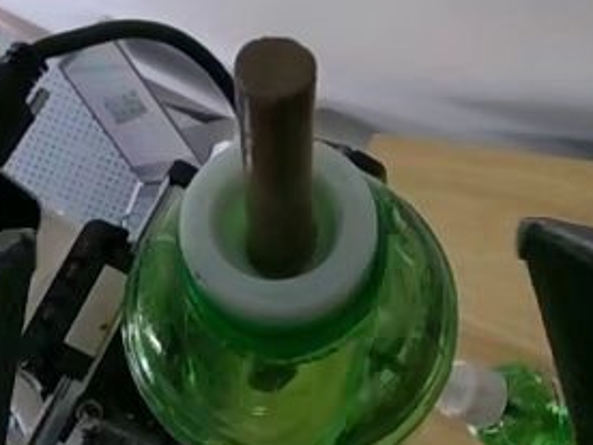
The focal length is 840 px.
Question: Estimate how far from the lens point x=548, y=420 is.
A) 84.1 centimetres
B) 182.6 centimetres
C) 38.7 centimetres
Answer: C) 38.7 centimetres

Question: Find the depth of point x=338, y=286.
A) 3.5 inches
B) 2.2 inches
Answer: A) 3.5 inches

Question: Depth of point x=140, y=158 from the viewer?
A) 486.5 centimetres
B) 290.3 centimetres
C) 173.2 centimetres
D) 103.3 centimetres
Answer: D) 103.3 centimetres

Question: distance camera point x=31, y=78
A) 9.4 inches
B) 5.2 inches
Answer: A) 9.4 inches

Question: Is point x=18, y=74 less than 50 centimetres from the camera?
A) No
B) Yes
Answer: B) Yes

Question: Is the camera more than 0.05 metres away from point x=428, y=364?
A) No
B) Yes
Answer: B) Yes

